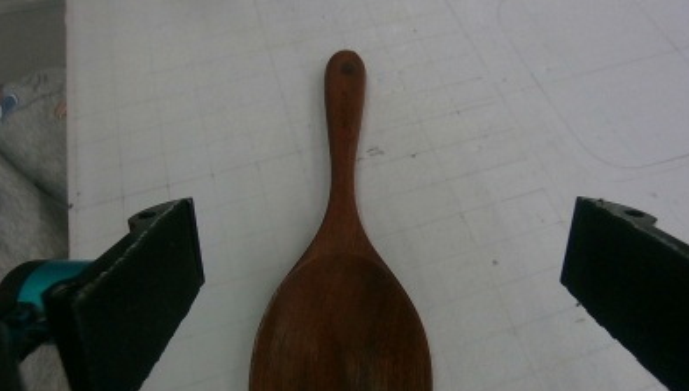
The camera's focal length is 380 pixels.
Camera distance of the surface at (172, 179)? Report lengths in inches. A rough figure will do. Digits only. 8
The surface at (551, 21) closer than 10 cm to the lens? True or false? False
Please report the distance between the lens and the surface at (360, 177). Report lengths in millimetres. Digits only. 199
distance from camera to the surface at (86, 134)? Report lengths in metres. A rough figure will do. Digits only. 0.21
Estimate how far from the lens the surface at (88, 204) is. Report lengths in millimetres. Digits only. 191
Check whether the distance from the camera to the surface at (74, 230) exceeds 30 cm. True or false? False
